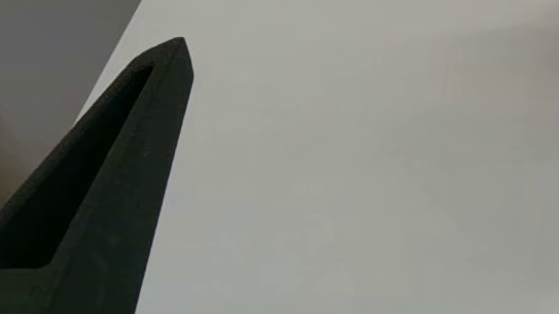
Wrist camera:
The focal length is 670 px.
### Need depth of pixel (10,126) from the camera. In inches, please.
39.4 in

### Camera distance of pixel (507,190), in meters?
0.358 m

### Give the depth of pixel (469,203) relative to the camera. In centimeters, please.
35.8 cm

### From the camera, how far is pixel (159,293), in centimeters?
36.6 cm

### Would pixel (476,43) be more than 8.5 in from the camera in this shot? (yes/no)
Yes

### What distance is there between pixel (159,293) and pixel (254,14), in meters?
0.240 m

